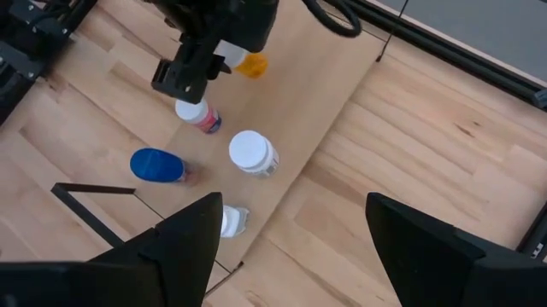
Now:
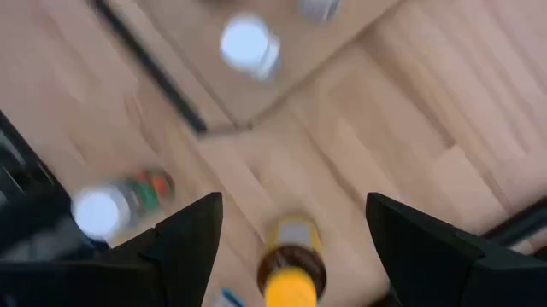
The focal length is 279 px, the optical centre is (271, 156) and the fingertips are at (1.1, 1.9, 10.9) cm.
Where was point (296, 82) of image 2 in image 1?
[266, 220]
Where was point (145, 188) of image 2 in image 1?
out of view
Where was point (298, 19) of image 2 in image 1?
[252, 178]
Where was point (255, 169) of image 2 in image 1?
[255, 300]
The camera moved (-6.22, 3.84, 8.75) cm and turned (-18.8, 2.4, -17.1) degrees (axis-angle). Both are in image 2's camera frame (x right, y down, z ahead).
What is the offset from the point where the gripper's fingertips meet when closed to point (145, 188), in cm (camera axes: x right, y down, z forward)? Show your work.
Same point in image 1: out of view, so can't triangulate
Depth ≈ 32.3 cm
Right of the camera = (x - centre x) × depth / focal length = (145 - 271) × 32.3 / 279 = -14.6 cm
Down from the camera = (y - centre y) × depth / focal length = (188 - 156) × 32.3 / 279 = 3.7 cm
From the fingertips = (right, down, depth) - fingertips = (-14.6, 3.7, 32.3) - (1.1, 1.9, 10.9) = (-15.7, 1.8, 21.4) cm
Between the fingers? no
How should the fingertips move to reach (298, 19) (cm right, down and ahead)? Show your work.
Same point in image 1: (252, 178)
Lens distortion: small
Corrected for the turn = (252, 178) rotated by (18.8, -2.4, 17.1) degrees = (248, 77)
Parallax in y = 77 - 19 = 58 px
Pixels from centre = 77 - 156 = -79 px
Depth = (focal length × move down - pixels from centre × move ahead) / parallax = (279 × 3.84 - (-79) × 8.75) / 58 = (1071.36 - (-691.25)) / 58 = 1762.61 / 58 = 30.4 cm
Right of the camera = (x - centre x) × depth / focal length = (298 - 271) × 30.4 / 279 = 2.9 cm
Down from the camera = (y - centre y) × depth / focal length = (19 - 156) × 30.4 / 279 = -14.9 cm
From the fingertips = (right, down, depth) - fingertips = (2.9, -14.9, 30.4) - (1.1, 1.9, 10.9) = (1.8, -16.8, 19.5) cm
Between the fingers? no
